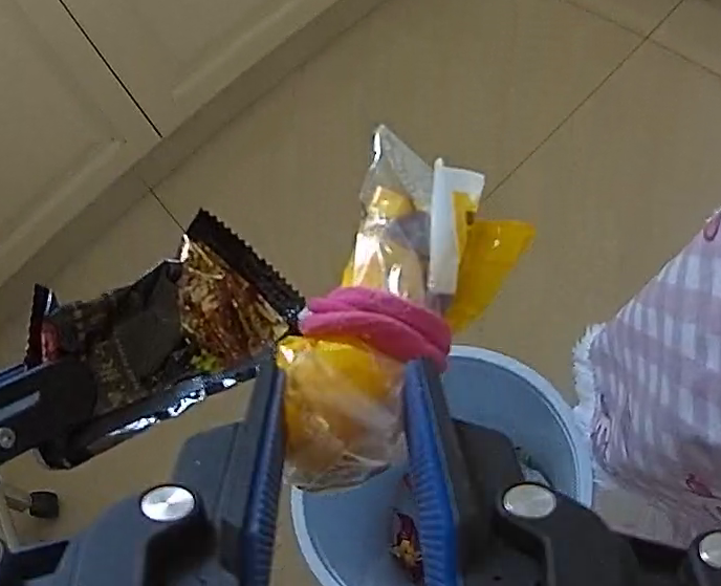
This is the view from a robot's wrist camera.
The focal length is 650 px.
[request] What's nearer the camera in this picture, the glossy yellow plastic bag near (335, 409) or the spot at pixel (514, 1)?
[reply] glossy yellow plastic bag near (335, 409)
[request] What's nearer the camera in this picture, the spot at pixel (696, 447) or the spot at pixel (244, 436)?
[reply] spot at pixel (244, 436)
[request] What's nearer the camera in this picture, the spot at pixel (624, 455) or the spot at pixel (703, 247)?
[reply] spot at pixel (703, 247)
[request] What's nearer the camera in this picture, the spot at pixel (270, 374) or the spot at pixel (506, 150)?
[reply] spot at pixel (270, 374)
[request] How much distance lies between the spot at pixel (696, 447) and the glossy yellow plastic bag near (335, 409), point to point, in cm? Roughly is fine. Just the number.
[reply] 16
